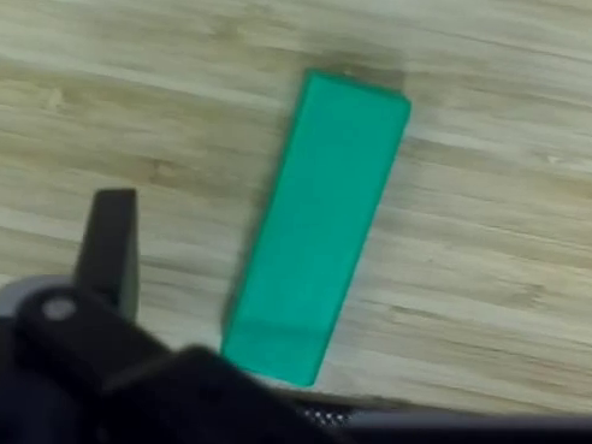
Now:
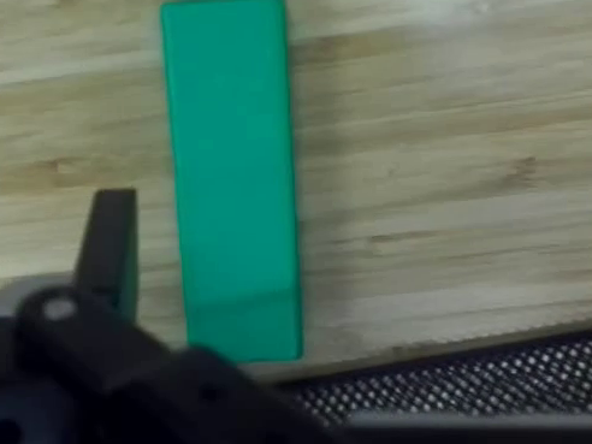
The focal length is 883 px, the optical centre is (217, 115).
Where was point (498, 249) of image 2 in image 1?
[487, 347]
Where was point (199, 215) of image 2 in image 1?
[279, 253]
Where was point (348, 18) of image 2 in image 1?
[446, 131]
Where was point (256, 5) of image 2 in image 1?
[390, 100]
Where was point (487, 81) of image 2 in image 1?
[532, 217]
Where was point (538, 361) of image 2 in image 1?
hidden
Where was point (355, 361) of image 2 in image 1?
[342, 398]
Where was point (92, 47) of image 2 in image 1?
[229, 80]
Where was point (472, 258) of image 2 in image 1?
[465, 347]
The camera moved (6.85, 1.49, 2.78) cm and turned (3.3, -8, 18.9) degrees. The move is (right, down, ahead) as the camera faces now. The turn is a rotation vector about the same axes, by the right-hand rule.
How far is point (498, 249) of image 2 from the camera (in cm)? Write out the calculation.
Match in image 1: (487, 347)
Lens distortion: small
With the camera's turn undone = (487, 347) rotated by (-3.3, 8, -18.9) degrees = (708, 288)
Parallax in x = 708 - 498 = 210 px
Pixels from centre = 708 - 217 = 491 px
Depth = (focal length * move right - pixels from centre * move ahead) / parallax = (883 * 6.85 - 491 * 2.78) / 210 = (6048.55 - 1364.98) / 210 = 4683.57 / 210 = 22.3 cm
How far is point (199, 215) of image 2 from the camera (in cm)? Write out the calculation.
Match in image 1: (279, 253)
Lens distortion: small
With the camera's turn undone = (279, 253) rotated by (-3.3, 8, -18.9) degrees = (456, 259)
Parallax in x = 456 - 199 = 257 px
Pixels from centre = 456 - 217 = 239 px
Depth = (focal length * move right - pixels from centre * move ahead) / parallax = (883 * 6.85 - 239 * 2.78) / 257 = (6048.55 - 664.42) / 257 = 5384.13 / 257 = 20.9 cm
